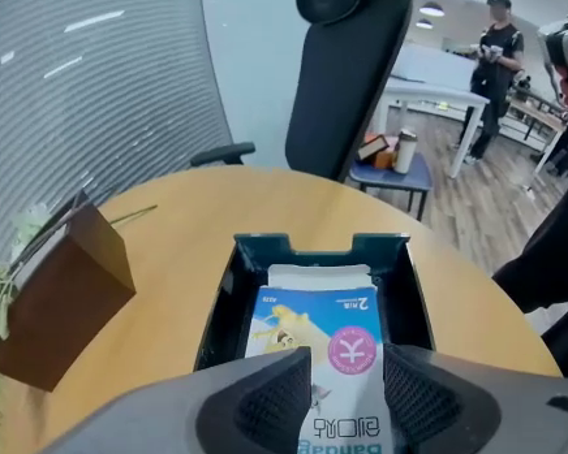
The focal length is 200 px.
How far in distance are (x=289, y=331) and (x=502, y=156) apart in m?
3.356

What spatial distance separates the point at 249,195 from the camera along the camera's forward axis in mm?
279

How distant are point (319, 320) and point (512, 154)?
3794 millimetres

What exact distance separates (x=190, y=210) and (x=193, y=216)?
0.019 m

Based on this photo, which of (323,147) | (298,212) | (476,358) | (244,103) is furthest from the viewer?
(244,103)

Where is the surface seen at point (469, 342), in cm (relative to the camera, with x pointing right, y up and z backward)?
(13.6, -8.8, -9.0)

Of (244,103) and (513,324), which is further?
(244,103)

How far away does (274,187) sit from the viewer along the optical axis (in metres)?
0.281

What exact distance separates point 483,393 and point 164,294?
0.246 m

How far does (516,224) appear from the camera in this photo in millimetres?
851

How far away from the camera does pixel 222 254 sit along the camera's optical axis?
212 millimetres

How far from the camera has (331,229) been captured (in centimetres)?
20.5

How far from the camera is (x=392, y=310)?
12.1 cm

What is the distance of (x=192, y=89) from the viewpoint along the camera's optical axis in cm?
67.8

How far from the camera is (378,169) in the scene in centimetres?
81.2

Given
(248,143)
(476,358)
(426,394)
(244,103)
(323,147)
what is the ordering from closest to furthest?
(426,394) < (476,358) < (323,147) < (248,143) < (244,103)

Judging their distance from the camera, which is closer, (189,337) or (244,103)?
(189,337)

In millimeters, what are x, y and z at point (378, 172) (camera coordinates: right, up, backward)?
(407, 256, -800)

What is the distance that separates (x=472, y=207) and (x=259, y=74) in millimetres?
1661

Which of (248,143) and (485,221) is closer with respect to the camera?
(248,143)

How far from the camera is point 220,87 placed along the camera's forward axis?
75.7 centimetres

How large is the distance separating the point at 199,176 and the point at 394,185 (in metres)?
0.720

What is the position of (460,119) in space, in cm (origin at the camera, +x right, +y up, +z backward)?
(282.7, 200.4, -230.6)
